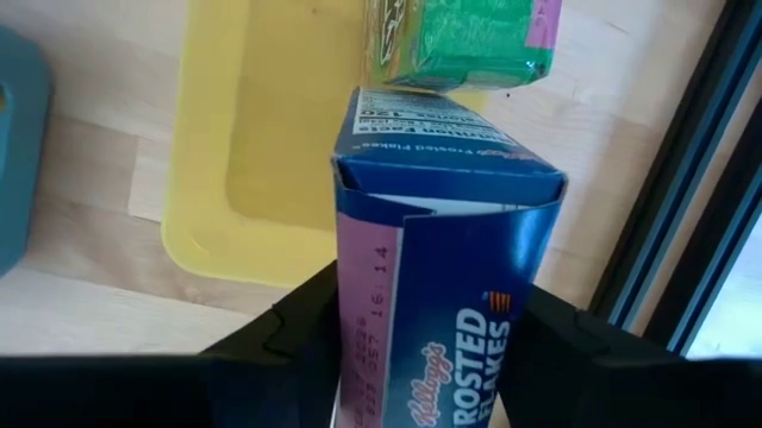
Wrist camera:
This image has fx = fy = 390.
Is the gripper lined up with the green carton located at column 458, row 35 to within 36 millimeters?
[A] Yes [B] No
B
How far must I push the gripper forward so the fingertips line up with the green carton located at column 458, row 35 (mm)?
10 millimeters
